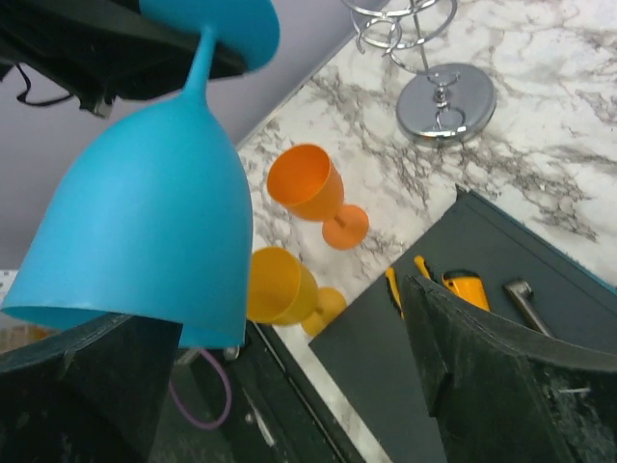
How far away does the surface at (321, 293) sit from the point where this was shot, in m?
0.555 meters.

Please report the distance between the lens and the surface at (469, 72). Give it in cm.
Estimated at 57.3 centimeters.

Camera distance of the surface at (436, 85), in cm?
55.4 centimeters or so.

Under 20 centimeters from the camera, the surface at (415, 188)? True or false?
False

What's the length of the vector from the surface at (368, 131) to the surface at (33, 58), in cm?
Looks like 50.7 centimeters.

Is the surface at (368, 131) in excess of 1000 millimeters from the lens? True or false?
False

